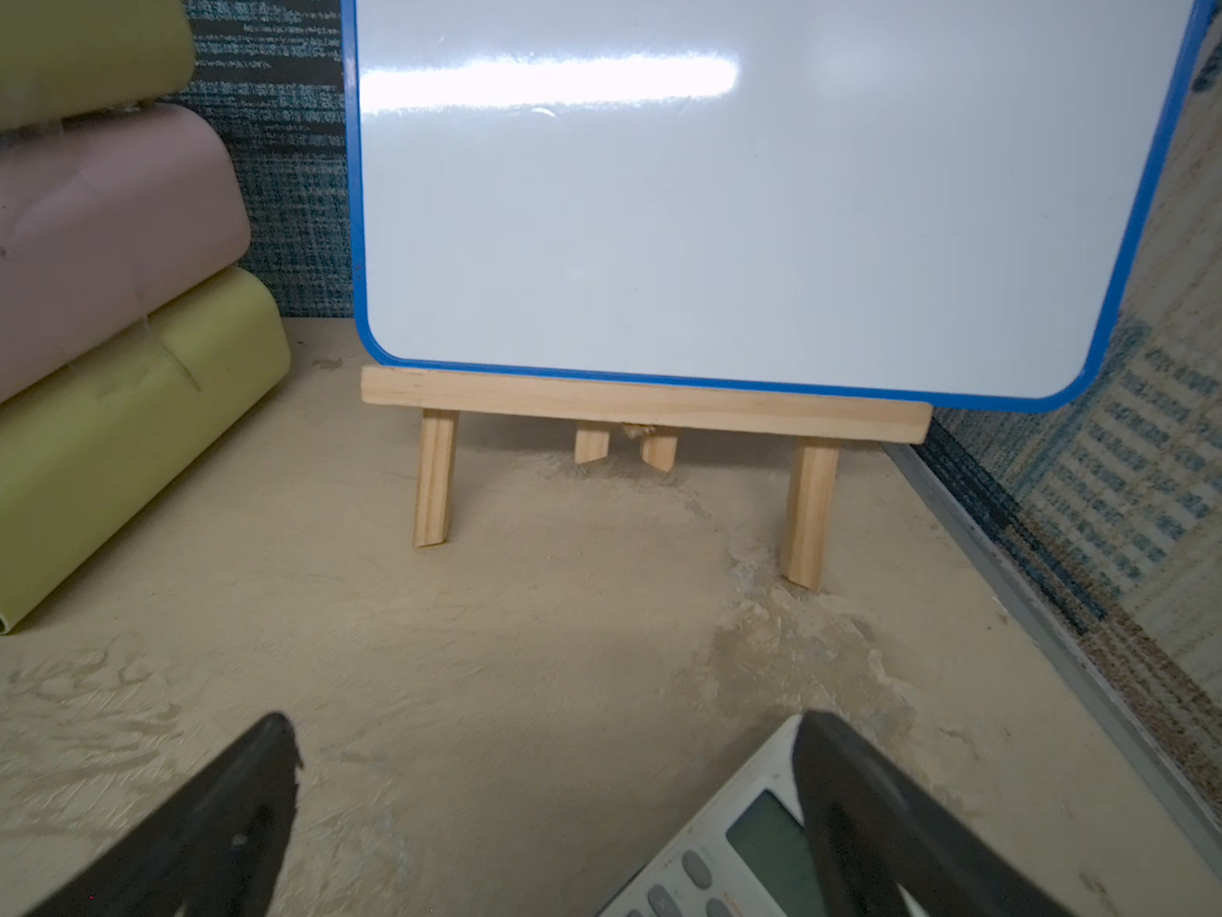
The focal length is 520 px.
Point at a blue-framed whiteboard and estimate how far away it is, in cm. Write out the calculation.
Pixel: (740, 192)
Endpoints: (350, 201), (1151, 201)
Size in the image = 1151 - 350 = 801 px
Real size ≈ 30.0 cm
Distance = focal length * real size / size in the image = 520 * 30.0 / 801 = 19.5 cm
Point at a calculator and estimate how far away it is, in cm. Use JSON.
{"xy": [722, 857], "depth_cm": 16.0}
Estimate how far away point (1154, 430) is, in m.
0.246
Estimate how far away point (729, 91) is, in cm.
19.0
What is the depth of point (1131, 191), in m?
0.188
